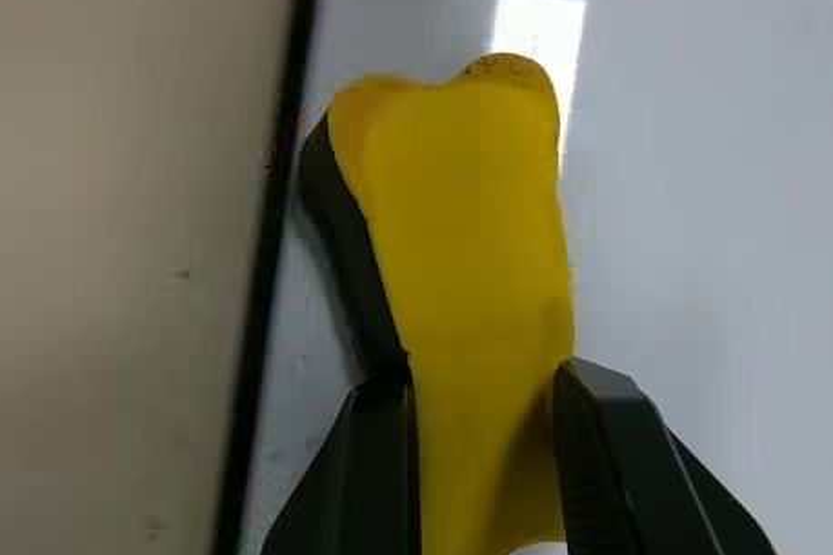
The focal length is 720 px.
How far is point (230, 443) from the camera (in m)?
0.107
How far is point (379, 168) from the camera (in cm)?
9.2
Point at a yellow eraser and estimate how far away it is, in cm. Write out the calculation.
Pixel: (464, 281)
Endpoints: (436, 83), (536, 542)
Span in pixels = sqrt((536 - 436)**2 + (542 - 83)**2) = 470 px
True span ~ 6.4 cm
Depth = focal length * true span / span in pixels = 720 * 6.4 / 470 = 9.8 cm
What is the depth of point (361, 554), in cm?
6.5
